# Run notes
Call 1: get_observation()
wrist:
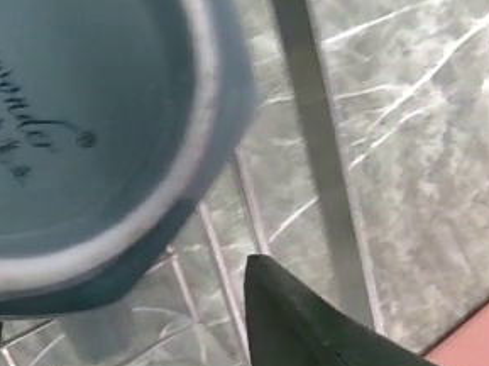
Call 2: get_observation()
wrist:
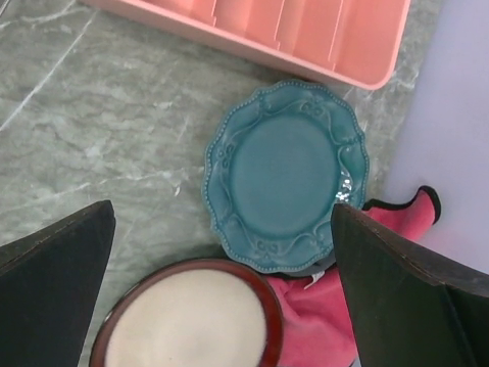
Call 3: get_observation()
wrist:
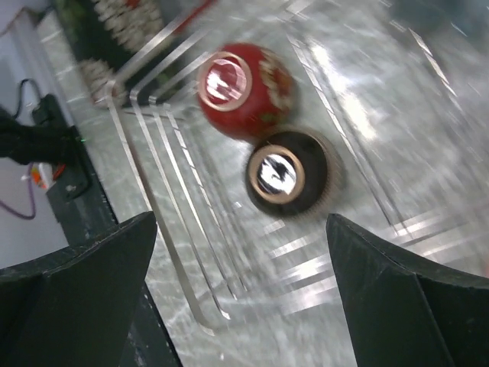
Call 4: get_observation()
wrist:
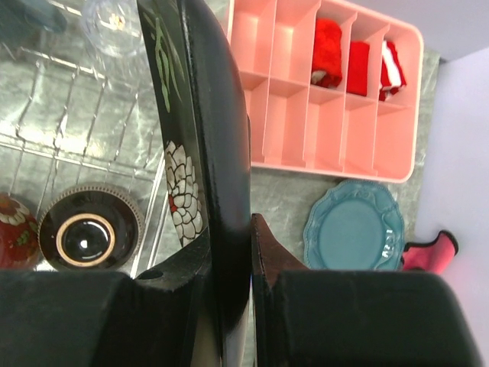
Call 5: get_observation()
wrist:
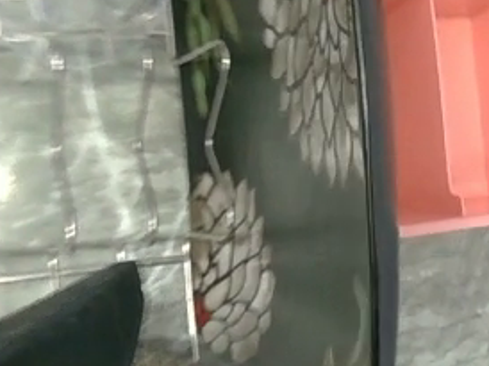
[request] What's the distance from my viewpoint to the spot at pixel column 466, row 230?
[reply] 40.4 cm.
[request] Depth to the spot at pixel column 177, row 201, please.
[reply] 37.2 cm.
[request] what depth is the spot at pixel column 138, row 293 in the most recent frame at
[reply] 15.7 cm.
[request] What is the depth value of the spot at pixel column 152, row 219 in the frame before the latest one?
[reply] 40.6 cm.
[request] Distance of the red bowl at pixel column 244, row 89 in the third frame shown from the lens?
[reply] 30.6 cm.
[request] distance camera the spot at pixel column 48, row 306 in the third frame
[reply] 7.2 cm.
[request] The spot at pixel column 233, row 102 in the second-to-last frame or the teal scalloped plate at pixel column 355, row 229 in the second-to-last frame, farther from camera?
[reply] The teal scalloped plate at pixel column 355, row 229 in the second-to-last frame.
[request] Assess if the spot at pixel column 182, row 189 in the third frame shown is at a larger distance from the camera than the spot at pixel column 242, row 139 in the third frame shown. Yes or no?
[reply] Yes.
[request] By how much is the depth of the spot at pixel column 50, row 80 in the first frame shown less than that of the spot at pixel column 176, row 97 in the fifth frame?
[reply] 30.4 cm.
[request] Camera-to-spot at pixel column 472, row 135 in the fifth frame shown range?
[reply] 40.3 cm.
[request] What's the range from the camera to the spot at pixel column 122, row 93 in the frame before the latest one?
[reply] 39.0 cm.
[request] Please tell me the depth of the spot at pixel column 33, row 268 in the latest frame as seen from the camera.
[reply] 35.8 cm.
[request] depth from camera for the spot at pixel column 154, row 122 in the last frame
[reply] 37.1 cm.
